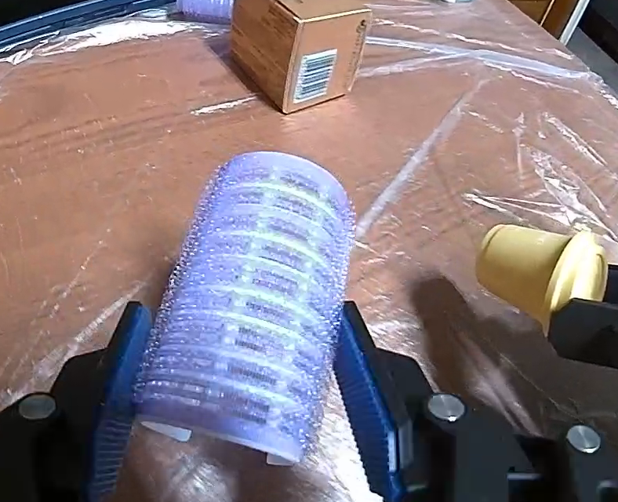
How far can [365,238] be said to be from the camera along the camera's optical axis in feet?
0.689

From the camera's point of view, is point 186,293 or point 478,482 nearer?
point 478,482

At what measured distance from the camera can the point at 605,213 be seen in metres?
0.262

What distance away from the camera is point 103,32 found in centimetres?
24.5

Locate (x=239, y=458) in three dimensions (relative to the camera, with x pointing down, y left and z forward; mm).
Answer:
(69, 21, 148)

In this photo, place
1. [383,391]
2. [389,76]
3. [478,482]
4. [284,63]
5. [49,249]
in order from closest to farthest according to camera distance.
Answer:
[478,482], [383,391], [49,249], [284,63], [389,76]

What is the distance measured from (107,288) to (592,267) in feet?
0.557

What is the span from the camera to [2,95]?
0.678 ft

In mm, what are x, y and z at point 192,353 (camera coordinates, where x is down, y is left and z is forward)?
(20, 22, 91)

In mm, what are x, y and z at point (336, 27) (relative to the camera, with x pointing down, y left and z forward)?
(-105, -16, 211)

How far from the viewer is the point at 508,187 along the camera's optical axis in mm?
251

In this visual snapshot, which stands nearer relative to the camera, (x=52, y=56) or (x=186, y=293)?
(x=186, y=293)

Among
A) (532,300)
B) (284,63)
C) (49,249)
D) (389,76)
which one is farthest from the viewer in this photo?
(389,76)

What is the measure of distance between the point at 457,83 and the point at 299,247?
0.242m

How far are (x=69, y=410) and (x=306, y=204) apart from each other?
0.226 ft

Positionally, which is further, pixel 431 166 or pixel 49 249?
pixel 431 166

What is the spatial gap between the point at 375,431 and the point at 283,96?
7.32 inches

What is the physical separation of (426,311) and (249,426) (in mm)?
125

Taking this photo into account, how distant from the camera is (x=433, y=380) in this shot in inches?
7.09

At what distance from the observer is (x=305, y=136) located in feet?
0.774

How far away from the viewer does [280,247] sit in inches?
4.14

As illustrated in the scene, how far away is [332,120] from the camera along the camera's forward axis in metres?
0.248

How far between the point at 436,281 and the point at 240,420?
0.138 meters
